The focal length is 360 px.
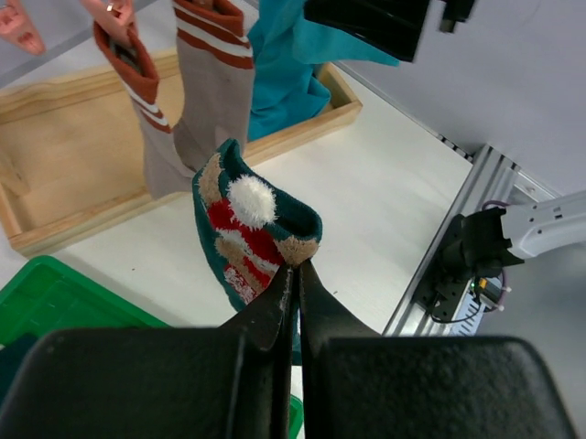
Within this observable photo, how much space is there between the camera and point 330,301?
98 mm

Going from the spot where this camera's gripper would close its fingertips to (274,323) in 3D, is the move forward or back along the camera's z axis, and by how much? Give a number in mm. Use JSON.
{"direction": "back", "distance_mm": 67}

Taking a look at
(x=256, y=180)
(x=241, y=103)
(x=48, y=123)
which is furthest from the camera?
(x=48, y=123)

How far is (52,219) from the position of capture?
492mm

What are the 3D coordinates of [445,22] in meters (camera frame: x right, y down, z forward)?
(0.088, -0.119, 0.213)

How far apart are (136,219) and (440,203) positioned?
20.67 inches

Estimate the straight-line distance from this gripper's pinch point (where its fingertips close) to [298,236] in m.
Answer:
0.020

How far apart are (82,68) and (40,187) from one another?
23.6cm

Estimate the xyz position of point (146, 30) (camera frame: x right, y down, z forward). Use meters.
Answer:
(-0.285, -0.358, 0.669)

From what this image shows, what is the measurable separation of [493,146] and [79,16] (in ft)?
2.733

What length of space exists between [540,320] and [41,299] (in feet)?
2.533

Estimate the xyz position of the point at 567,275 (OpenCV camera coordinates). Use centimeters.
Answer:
(51.2, 10.5, 67.6)

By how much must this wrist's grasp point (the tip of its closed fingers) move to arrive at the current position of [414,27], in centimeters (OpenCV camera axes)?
(7.0, -13.2, 6.0)

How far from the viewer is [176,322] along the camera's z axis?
1.586ft

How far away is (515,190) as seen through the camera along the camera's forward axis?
0.729 metres

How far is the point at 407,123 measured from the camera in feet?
2.405

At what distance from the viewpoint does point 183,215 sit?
1.785ft

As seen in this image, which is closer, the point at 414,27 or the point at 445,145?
the point at 414,27

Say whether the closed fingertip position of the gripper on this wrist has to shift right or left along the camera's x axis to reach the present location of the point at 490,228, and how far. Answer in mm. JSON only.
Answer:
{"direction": "right", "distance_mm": 268}

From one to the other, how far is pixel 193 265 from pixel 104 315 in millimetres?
128

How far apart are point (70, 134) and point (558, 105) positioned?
0.816m

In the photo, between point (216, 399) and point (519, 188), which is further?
point (519, 188)

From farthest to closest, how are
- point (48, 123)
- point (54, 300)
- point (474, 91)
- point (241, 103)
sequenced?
point (474, 91) > point (48, 123) > point (54, 300) > point (241, 103)

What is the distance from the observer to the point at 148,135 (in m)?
0.308

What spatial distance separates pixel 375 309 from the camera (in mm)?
557

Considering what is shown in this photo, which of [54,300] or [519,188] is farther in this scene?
[519,188]

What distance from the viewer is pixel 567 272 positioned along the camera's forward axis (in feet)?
2.229
